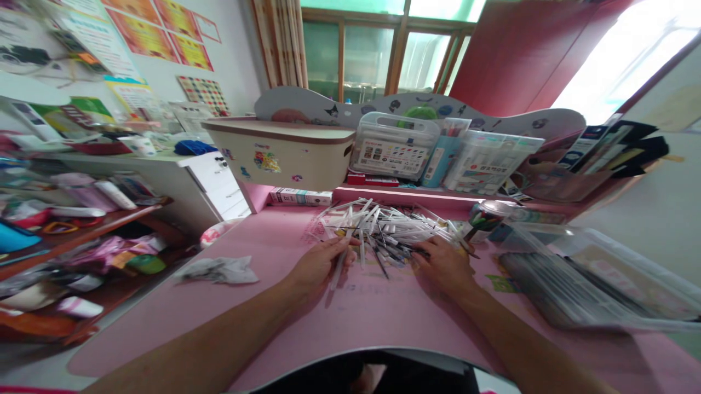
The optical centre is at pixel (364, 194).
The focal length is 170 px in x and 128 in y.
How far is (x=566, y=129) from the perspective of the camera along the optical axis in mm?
356

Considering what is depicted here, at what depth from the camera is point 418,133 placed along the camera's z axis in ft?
1.104

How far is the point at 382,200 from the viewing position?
56.1 cm

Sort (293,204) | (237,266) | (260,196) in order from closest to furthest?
(237,266), (260,196), (293,204)

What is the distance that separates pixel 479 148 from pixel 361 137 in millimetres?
222

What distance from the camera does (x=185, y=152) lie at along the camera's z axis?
0.707m

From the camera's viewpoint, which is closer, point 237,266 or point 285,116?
point 237,266

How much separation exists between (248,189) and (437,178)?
1.506 ft

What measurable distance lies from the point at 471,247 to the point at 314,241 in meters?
0.375

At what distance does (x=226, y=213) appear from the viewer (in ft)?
3.143

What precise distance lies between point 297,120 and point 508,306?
649 millimetres

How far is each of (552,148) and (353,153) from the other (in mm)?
435

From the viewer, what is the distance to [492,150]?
310 millimetres

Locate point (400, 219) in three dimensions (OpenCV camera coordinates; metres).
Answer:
(0.094, 0.086, 0.444)

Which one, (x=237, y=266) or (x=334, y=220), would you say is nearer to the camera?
(x=237, y=266)

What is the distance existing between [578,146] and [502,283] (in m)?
0.361

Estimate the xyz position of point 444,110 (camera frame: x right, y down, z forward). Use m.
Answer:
(0.171, -0.242, 0.368)

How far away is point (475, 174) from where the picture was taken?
34.2 cm

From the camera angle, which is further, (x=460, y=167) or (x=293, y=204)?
(x=293, y=204)

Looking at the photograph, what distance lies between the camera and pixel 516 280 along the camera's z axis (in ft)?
1.100

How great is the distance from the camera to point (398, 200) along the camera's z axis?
565 millimetres

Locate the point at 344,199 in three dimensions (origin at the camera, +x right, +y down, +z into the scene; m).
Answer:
(-0.067, 0.021, 0.558)

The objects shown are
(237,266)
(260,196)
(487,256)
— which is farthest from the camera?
(260,196)
